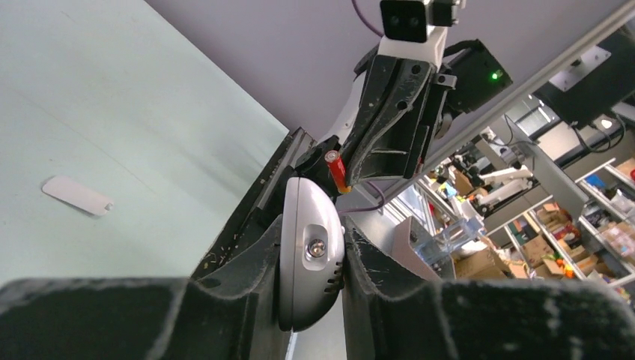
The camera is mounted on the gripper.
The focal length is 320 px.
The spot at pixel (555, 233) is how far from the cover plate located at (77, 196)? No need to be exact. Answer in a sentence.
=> The Euclidean distance from the cover plate located at (77, 196) to the spot at pixel (555, 233) measures 472 cm.
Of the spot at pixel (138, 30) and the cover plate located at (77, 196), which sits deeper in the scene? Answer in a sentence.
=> Of the spot at pixel (138, 30) and the cover plate located at (77, 196), the one sitting further away is the spot at pixel (138, 30).
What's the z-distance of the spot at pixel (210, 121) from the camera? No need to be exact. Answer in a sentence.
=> The camera is separated from the spot at pixel (210, 121) by 59 cm.
